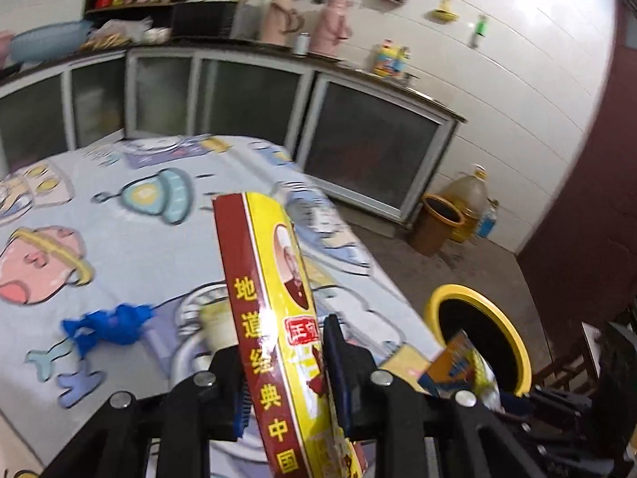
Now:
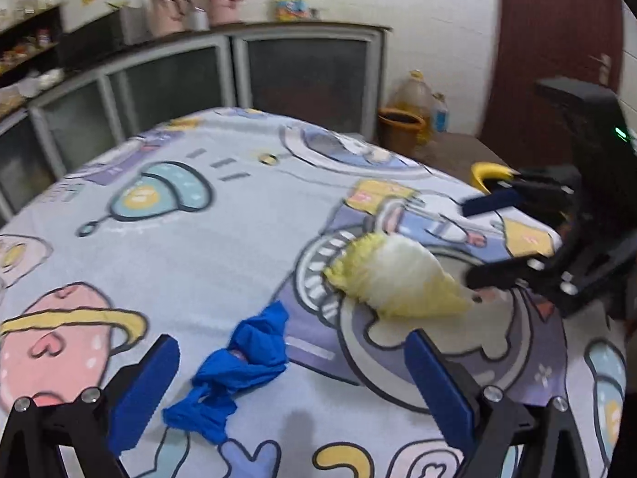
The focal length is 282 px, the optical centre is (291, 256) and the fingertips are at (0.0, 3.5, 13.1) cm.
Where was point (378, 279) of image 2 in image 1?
[219, 329]
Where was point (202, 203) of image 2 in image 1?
[175, 220]
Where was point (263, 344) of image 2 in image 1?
[122, 320]
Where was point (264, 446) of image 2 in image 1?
[97, 373]
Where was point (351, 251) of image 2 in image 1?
[225, 303]
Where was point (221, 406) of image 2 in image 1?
[91, 339]
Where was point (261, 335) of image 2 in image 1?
[124, 314]
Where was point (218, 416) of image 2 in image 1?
[85, 342]
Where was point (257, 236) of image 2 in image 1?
[186, 261]
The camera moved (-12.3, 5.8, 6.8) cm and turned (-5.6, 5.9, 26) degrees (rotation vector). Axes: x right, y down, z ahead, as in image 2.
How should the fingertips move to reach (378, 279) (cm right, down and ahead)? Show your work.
In image 1: (219, 329)
Lens distortion: small
With the camera's turn undone = (219, 329) rotated by (5.6, -5.9, -26) degrees = (224, 333)
Parallax in x = 224 - 378 = -154 px
Pixels from centre = 224 - 291 = -67 px
Depth = (focal length * move right - pixels from centre * move ahead) / parallax = (282 * (-12.3) - (-67) * 6.8) / (-154) = (-3468.6 - (-455.6)) / (-154) = -3013 / (-154) = 19.6 cm
Right of the camera ≈ 6.2 cm
Down from the camera ≈ 1.6 cm
From the fingertips = (right, down, depth) - fingertips = (6.2, 1.6, 19.6) - (0.0, 3.5, 13.1) = (6.2, -1.9, 6.5) cm
Between the fingers? no
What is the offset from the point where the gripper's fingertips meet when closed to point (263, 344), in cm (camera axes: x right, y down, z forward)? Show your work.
In image 1: (122, 320)
Lens distortion: too large to triangulate
Estimated depth ≈ 14.5 cm
Right of the camera ≈ -1.5 cm
Down from the camera ≈ 4.7 cm
From the fingertips = (right, down, depth) - fingertips = (-1.5, 4.7, 14.5) - (0.0, 3.5, 13.1) = (-1.5, 1.2, 1.4) cm
Between the fingers? maybe
